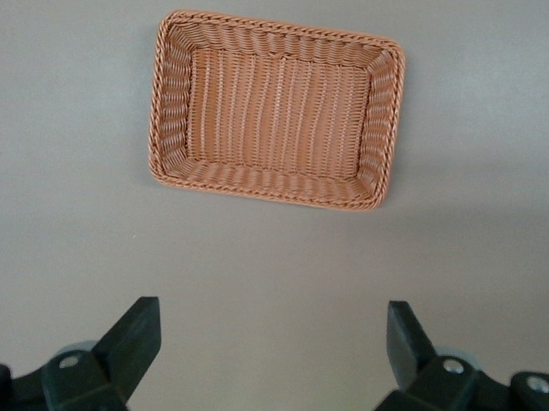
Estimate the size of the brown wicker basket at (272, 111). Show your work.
Real size ≈ 34.5 cm
Edge pixels: (152, 93), (396, 128)
Apparent size = √((396 − 152)² + (128 − 93)²) = 246 px
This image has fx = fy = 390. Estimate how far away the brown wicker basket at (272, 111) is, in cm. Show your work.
Depth = focal length × real size ÷ apparent size = 390 × 34.5 ÷ 246 = 54.7 cm
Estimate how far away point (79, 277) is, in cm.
63.7
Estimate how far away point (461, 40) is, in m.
0.585
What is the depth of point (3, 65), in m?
0.592
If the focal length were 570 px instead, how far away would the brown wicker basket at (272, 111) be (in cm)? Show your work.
Depth = focal length × real size ÷ apparent size = 570 × 34.5 ÷ 246 = 79.9 cm
